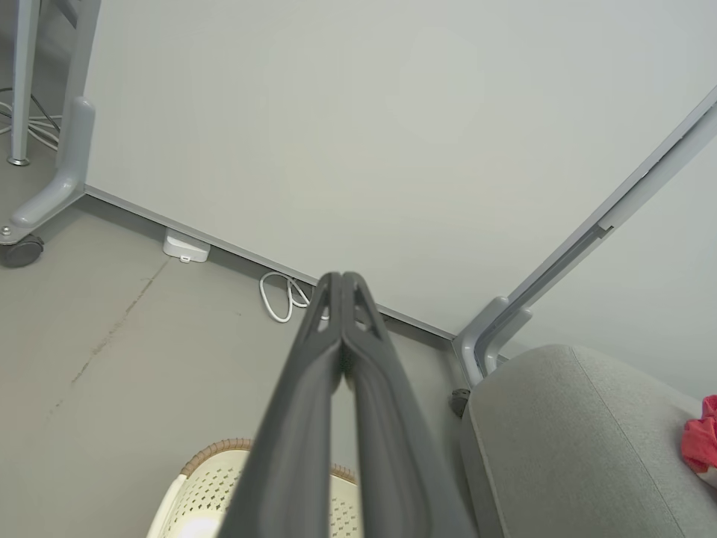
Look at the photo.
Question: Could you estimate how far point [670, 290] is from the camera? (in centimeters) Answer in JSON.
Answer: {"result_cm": 89.1}

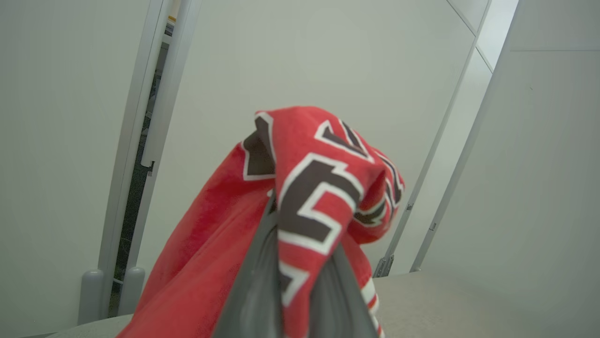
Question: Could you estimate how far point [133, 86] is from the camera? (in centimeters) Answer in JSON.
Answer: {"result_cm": 42.6}

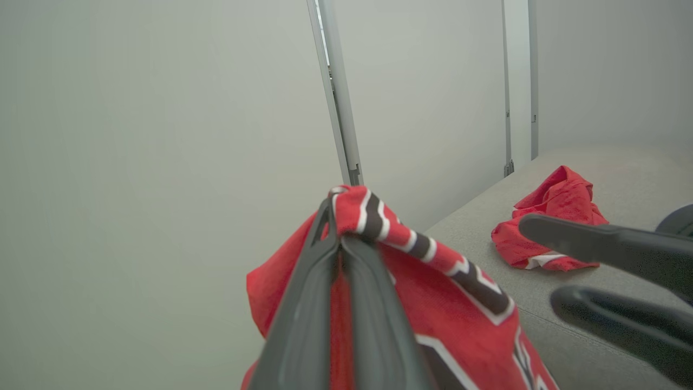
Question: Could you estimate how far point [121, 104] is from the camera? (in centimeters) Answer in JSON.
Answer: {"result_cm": 45.2}

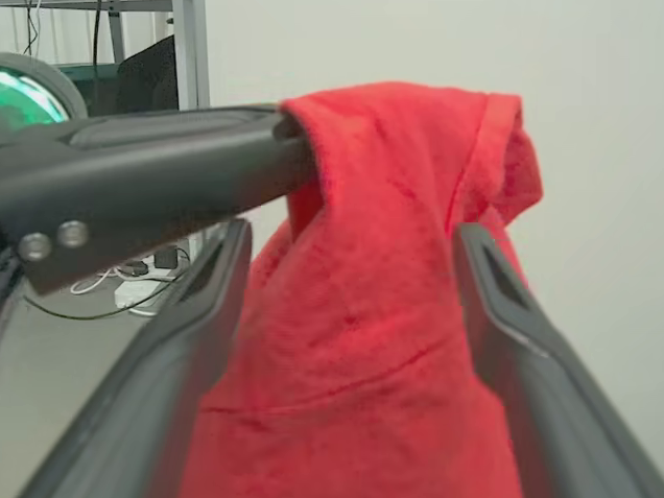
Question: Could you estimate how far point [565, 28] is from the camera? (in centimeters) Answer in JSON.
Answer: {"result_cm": 54.1}

